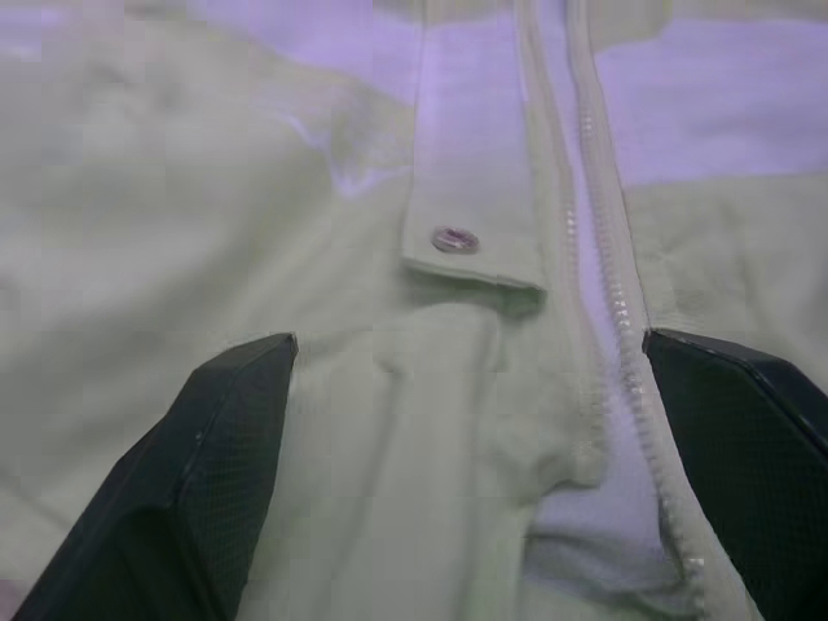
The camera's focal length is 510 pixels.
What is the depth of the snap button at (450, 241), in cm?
13.0
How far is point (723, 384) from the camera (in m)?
0.076
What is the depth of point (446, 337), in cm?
11.5
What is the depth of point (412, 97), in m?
0.180
